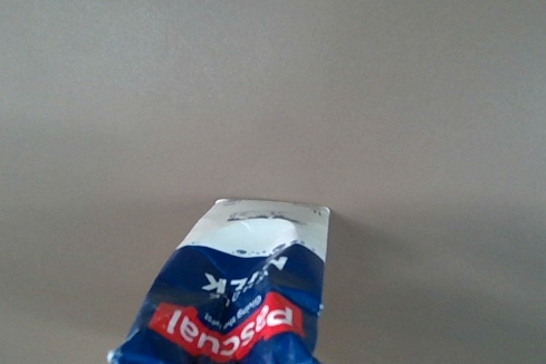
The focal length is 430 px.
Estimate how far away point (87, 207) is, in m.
0.305
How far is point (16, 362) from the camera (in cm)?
34.4
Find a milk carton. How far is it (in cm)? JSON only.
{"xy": [239, 316], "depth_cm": 12.9}
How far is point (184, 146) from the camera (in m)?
0.285
